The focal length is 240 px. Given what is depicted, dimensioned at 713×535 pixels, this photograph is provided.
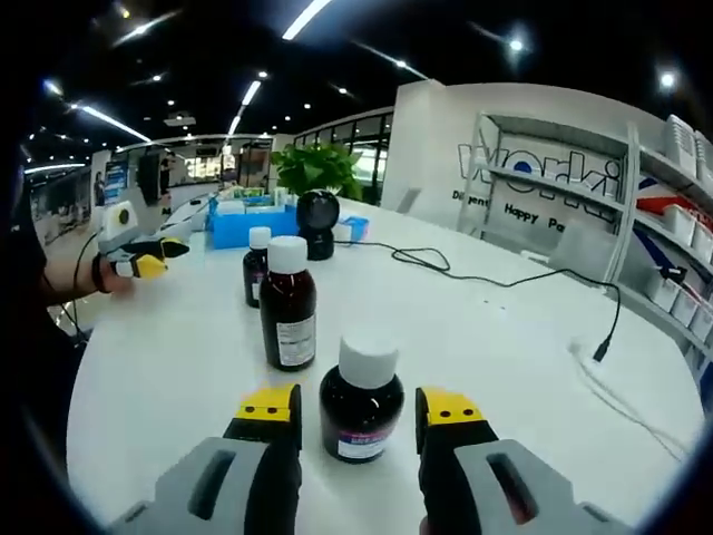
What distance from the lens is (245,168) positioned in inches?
216.00

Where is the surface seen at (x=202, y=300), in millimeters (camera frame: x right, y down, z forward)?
(-228, 35, 269)

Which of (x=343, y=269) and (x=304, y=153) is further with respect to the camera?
(x=304, y=153)

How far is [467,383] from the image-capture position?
0.199 m

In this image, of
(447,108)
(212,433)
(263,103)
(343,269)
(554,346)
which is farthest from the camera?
(263,103)

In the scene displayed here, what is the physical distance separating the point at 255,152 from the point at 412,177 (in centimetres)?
501.2

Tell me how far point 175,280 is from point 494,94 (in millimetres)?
3297

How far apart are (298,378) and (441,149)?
324.2 cm

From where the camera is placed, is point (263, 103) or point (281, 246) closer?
point (281, 246)

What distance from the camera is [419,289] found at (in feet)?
1.284

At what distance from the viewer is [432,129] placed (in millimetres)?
2712

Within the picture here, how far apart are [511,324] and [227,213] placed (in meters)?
0.627

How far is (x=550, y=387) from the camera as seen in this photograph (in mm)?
184

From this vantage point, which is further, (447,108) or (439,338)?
(447,108)

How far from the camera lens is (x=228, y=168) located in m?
5.093

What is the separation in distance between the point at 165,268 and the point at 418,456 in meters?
0.323

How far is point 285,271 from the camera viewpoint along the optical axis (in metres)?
0.161

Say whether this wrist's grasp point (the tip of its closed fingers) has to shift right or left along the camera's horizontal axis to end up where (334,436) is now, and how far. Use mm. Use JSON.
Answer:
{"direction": "left", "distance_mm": 29}

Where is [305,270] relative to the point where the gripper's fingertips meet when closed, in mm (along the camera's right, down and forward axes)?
(-57, -59, 47)

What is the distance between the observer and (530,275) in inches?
22.30

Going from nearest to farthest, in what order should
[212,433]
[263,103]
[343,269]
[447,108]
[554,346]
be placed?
[212,433] < [554,346] < [343,269] < [447,108] < [263,103]

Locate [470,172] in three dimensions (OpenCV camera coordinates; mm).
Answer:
(998, -986, 1951)

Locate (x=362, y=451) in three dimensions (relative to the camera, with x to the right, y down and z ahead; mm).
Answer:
(-2, 105, 111)

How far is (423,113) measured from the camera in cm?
263.3

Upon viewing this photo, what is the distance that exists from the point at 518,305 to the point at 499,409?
269 mm

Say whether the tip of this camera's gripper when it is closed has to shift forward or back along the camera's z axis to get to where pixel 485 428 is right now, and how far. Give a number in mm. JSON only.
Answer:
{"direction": "back", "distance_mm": 65}

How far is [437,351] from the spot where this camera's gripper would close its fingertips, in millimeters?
139
